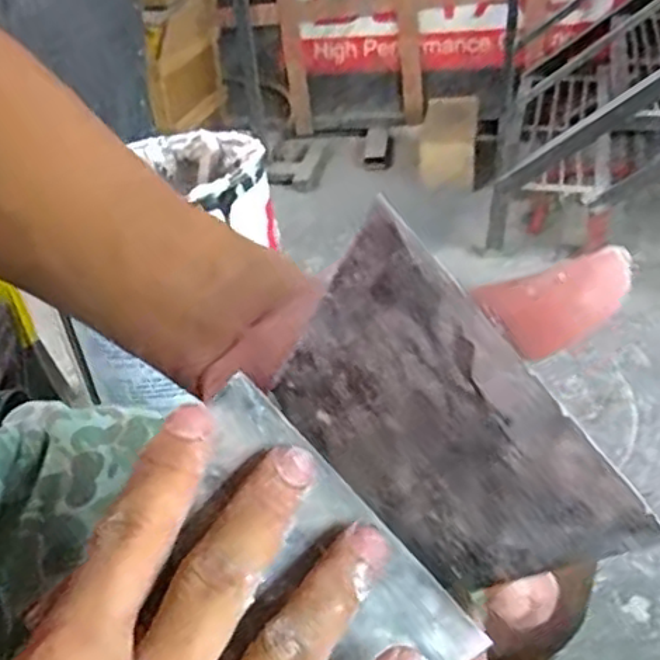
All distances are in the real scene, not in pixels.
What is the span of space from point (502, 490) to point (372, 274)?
7.2 centimetres

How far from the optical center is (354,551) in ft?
0.756

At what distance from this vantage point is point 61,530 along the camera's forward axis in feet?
1.099

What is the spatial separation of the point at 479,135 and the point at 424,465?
2.737 m

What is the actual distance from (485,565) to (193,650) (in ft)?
0.308

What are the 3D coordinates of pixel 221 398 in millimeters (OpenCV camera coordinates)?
(-36, 23, 259)

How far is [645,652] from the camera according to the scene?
116.3 centimetres

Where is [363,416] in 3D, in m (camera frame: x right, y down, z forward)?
(0.010, 0.027, 0.244)

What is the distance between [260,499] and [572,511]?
3.45 inches

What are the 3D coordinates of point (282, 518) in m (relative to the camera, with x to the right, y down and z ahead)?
(-0.014, 0.056, 0.228)

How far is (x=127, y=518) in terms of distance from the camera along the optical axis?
0.709ft

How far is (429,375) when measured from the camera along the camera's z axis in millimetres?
228

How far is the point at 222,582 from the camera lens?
205 millimetres

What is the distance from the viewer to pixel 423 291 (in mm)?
221

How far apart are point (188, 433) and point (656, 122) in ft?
7.682

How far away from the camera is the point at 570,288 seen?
0.203 m

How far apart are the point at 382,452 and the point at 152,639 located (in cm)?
9.0

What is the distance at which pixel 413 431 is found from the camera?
0.236m
